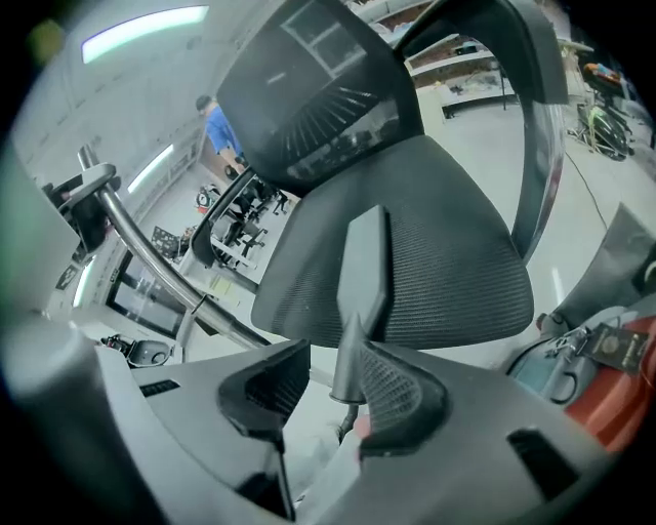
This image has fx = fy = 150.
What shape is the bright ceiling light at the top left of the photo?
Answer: It is a long, narrow rectangle.
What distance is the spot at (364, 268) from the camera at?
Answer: It's roughly 18.7 centimetres from the lens.
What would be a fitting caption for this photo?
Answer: A gripper's wide-angle view of a black mesh office chair in a bright indoor workspace.
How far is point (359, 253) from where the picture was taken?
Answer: Around 20.4 centimetres.
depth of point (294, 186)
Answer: About 48.0 centimetres.
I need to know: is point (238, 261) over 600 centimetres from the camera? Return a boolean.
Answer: False
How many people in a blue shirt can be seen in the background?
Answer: One person in a blue shirt can be seen.
